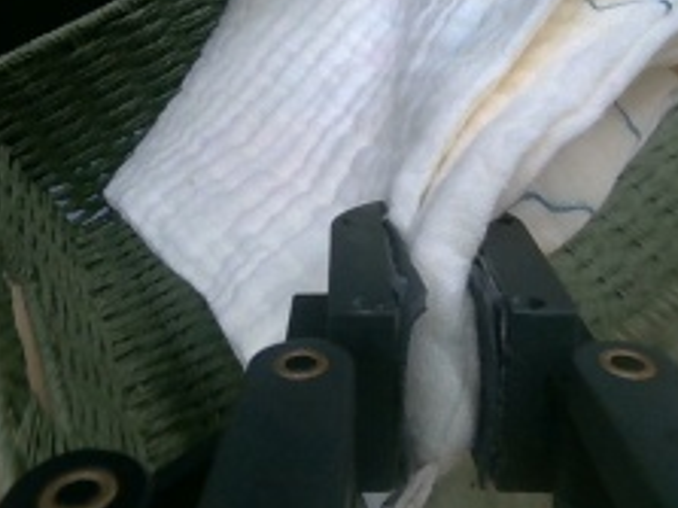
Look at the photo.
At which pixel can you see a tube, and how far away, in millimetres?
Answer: not in this picture
how far apart the point at [542, 302] and the point at [202, 28]
Give it in millimetres. Digits only.
Answer: 297
What distance is the cloth at [451, 114] from the camera at? Give it in millimetres. Digits only.
Answer: 105
